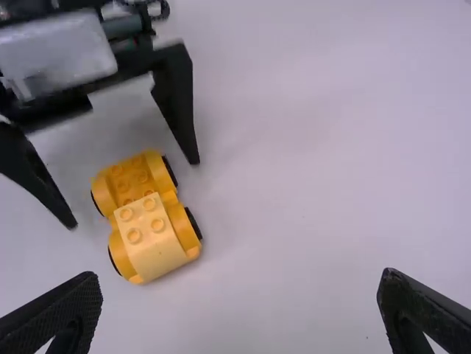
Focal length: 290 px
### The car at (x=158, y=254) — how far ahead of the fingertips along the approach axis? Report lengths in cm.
Around 7.7 cm

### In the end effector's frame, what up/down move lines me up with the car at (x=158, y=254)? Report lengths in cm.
5.3 cm down

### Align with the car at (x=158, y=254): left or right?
Left

